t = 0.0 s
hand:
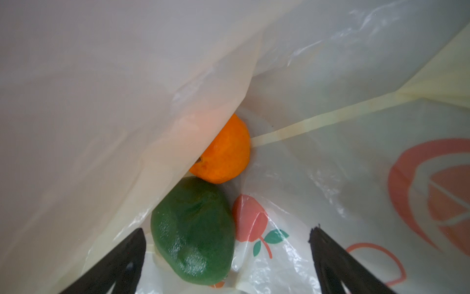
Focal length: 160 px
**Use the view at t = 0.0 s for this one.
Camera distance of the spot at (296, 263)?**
0.133 meters

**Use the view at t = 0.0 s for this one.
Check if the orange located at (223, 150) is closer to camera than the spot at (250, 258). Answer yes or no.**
Yes

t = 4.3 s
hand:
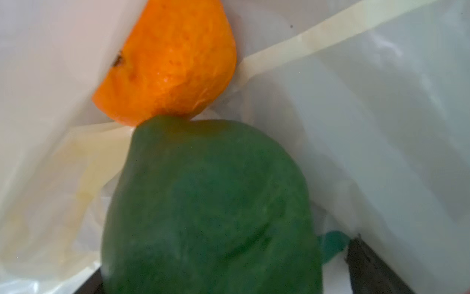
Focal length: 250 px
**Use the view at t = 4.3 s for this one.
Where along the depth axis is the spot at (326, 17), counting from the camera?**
0.085 meters

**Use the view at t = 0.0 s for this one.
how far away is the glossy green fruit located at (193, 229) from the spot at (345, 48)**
0.173 meters

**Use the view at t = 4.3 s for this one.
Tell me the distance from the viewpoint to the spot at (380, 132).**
0.086 meters

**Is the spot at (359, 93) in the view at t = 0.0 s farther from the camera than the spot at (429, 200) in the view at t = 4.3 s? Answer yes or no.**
Yes

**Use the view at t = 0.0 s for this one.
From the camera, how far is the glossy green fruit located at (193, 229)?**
0.137 meters

